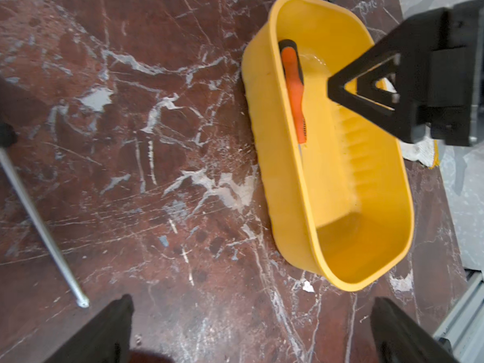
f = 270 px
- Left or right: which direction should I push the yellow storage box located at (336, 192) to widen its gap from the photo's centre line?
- Right.
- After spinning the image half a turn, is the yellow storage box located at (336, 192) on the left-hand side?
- Yes.
